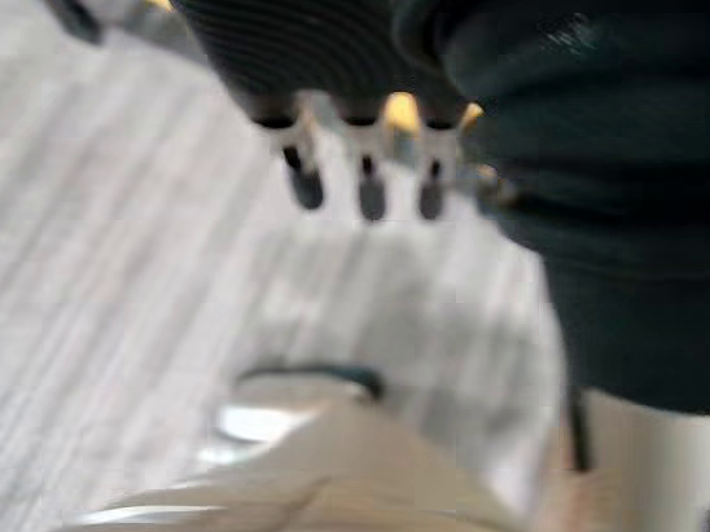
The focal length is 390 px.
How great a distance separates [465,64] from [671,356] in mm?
74

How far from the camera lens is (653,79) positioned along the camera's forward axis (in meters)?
0.059

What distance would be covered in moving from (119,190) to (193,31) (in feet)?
1.668

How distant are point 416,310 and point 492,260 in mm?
140

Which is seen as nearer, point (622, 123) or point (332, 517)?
point (622, 123)

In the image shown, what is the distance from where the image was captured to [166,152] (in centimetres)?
53.7

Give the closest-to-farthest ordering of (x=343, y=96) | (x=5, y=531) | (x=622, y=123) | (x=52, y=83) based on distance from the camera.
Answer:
(x=622, y=123), (x=343, y=96), (x=5, y=531), (x=52, y=83)

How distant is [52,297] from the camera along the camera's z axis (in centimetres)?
48.4

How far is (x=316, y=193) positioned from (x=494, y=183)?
7.0cm

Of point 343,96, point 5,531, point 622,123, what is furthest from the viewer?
point 5,531

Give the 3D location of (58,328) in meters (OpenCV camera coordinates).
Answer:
(-0.340, 0.073, 0.478)

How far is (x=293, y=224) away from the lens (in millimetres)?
537

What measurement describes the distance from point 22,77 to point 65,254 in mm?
236

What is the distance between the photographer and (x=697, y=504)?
89 millimetres

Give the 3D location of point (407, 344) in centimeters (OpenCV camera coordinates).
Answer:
(7.2, 10.7, 52.2)

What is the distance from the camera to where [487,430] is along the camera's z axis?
1.669 ft

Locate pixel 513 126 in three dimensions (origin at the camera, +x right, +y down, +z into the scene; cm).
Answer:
(3.2, -2.8, 7.8)

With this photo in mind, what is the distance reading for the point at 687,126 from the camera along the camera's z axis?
0.193 ft

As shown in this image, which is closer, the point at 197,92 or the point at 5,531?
the point at 5,531

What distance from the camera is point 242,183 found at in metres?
0.541

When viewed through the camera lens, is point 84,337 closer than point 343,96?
No

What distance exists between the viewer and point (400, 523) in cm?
10.4

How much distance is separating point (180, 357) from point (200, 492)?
1.313 ft
